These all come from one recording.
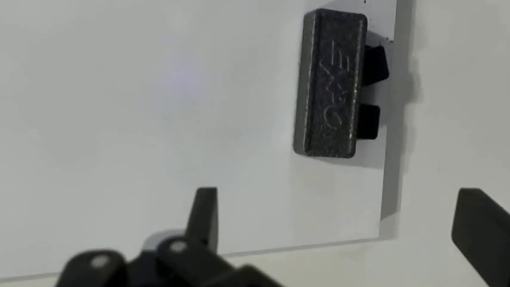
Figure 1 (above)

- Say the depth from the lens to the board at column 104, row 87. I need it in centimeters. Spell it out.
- Thirty-three centimetres
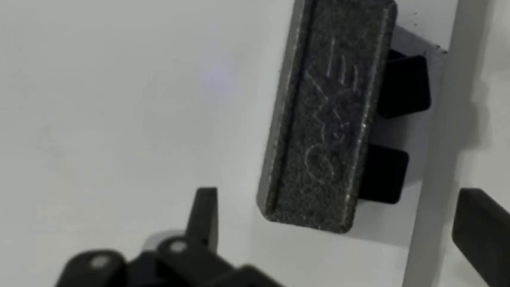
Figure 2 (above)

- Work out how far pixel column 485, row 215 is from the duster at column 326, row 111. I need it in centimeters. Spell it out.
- Eleven centimetres
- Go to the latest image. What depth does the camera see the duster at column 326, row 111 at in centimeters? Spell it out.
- Twenty-three centimetres
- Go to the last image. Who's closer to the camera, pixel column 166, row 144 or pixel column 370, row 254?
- Pixel column 166, row 144
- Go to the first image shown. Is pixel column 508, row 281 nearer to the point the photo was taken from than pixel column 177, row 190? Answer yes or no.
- Yes
